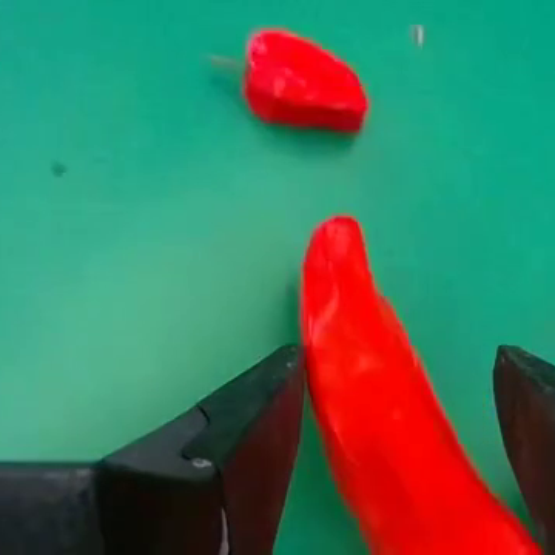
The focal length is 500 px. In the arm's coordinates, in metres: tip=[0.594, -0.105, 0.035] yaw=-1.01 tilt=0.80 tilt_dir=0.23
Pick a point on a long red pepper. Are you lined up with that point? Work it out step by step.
Long red pepper: at (373, 401)
Where the gripper would land if lowered straight down: (377, 373)
Error right in the image ≈ -0.001 m
Error up in the image ≈ -0.006 m
Image right, in the arm's axes = (cos(yaw), sin(yaw)) = (cos(-1.01), sin(-1.01)) = (0.532, -0.847)
Image up, in the arm's axes = (-sin(yaw), cos(yaw)) = (0.847, 0.532)
Move = error right × image right + error up × image up = -0.001 × (0.532, -0.847) + (-0.006) × (0.847, 0.532) = (-0.006, -0.002) m
Goal = tip + move = (0.594, -0.105) + (-0.006, -0.002) = (0.588, -0.107) m
Length of the move = √((-0.006)² + (-0.002)²) = 0.006 m
Lined up (within 0.02 m)? 0.006 < 0.02, so yes
